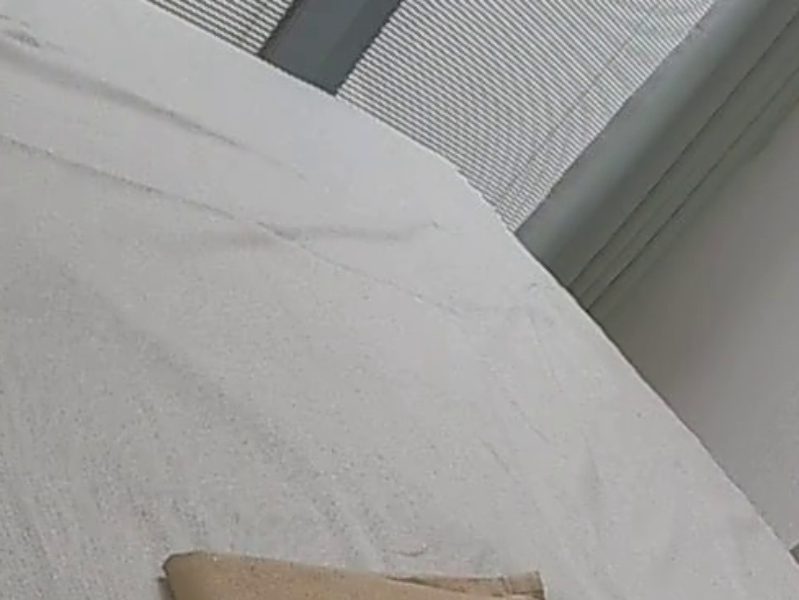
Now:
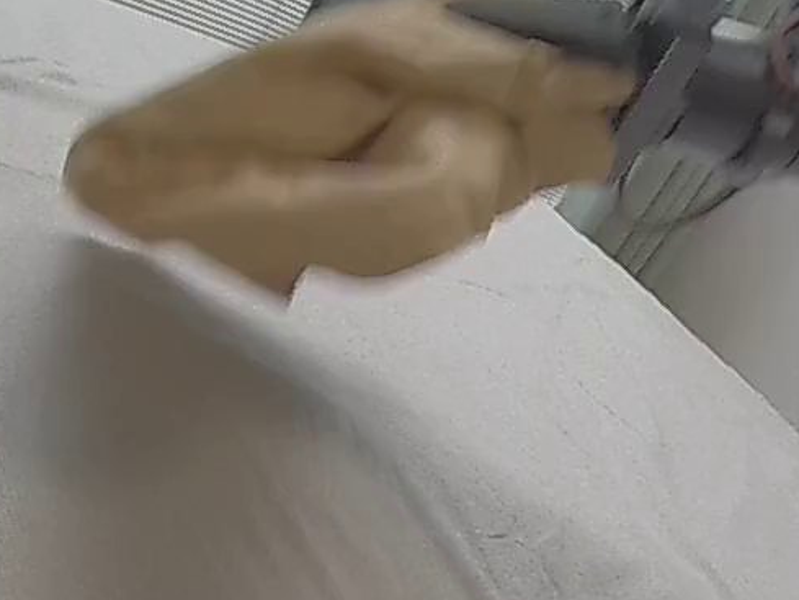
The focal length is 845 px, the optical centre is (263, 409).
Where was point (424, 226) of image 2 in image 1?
moved
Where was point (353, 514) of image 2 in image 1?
[263, 517]
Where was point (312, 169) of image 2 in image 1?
moved
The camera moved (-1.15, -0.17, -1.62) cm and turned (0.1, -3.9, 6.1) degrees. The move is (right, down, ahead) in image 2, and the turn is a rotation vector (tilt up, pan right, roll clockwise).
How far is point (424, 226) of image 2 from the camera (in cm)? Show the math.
Match in image 1: it moved, so can't triangulate
Depth ≈ 25.5 cm
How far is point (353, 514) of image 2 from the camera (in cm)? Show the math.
Match in image 1: (263, 517)
Lens distortion: small
Without the rotation = (263, 517) rotated by (-0.1, 3.9, -6.1) degrees = (332, 515)
Shift in x = 332 − 353 = -21 px
Pixels from centre = 332 − 263 = 69 px
Depth = (focal length × move right − pixels from centre × move ahead) ÷ shift = (845 × (-1.15) − 69 × (-1.62)) ÷ (-21) = (-971.75 − (-111.78)) ÷ (-21) = -859.97 ÷ (-21) = 41.0 cm
